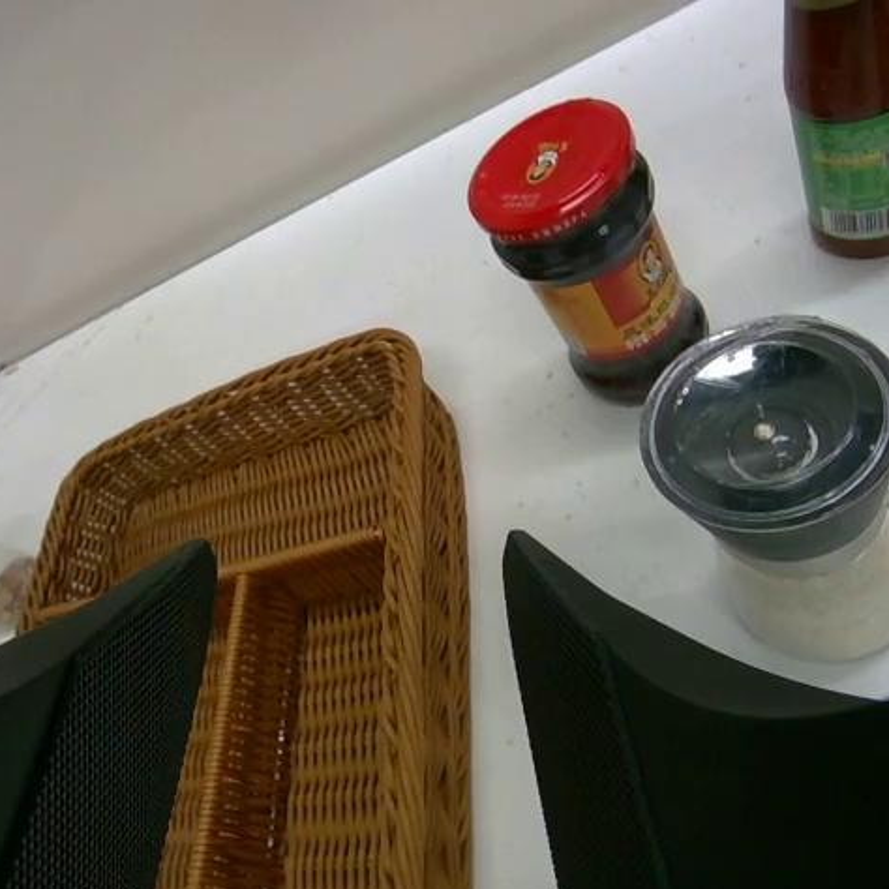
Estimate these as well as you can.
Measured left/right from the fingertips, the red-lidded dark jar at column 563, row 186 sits 7.2 cm right.
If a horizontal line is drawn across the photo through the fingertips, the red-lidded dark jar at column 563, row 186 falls above it.
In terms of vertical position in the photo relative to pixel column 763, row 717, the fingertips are further up.
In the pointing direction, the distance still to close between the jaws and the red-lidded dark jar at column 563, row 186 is 16.5 cm.
